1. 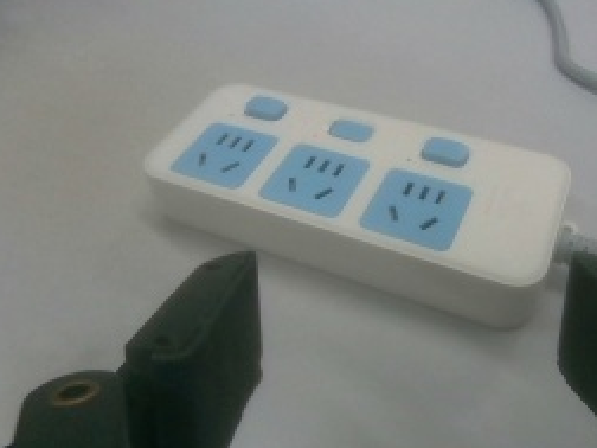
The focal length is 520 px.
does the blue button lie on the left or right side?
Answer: right
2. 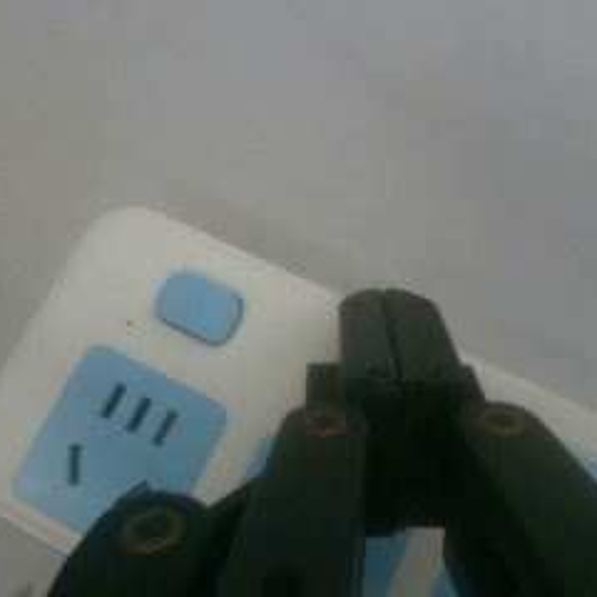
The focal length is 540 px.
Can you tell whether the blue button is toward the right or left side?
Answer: left
